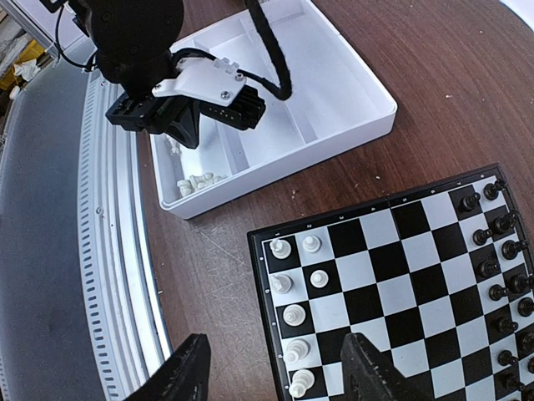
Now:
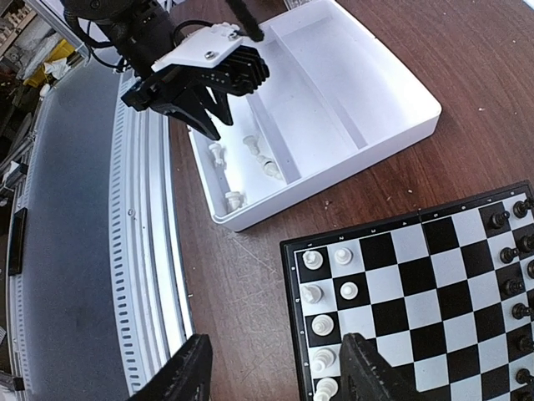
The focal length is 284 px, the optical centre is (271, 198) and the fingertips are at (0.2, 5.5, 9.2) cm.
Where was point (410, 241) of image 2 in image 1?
[379, 226]
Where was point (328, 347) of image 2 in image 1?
[301, 338]
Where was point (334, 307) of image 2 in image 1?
[305, 296]
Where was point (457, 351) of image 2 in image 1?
[435, 336]
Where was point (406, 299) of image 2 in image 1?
[379, 285]
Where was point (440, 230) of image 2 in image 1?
[410, 214]
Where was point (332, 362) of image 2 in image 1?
[306, 352]
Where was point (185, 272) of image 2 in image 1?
[154, 269]
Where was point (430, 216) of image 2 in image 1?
[399, 201]
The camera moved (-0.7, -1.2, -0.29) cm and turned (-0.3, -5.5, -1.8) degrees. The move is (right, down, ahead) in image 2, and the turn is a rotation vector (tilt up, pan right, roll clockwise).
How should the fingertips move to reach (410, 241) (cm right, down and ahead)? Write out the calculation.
Match in image 1: (379, 226)
Lens distortion: too large to triangulate
Depth ≈ 24.2 cm
Right of the camera ≈ 13.0 cm
Down from the camera ≈ 4.0 cm
From the fingertips = (right, down, depth) − fingertips = (13.0, 4.0, 24.2) − (0.2, 5.5, 9.2) = (12.8, -1.5, 15.0) cm
Between the fingers? no
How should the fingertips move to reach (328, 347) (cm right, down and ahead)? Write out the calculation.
Match in image 1: (301, 338)
Lens distortion: too large to triangulate
Depth ≈ 23.2 cm
Right of the camera ≈ 5.2 cm
Down from the camera ≈ 13.7 cm
From the fingertips = (right, down, depth) − fingertips = (5.2, 13.7, 23.2) − (0.2, 5.5, 9.2) = (5.0, 8.2, 14.0) cm
Between the fingers? no
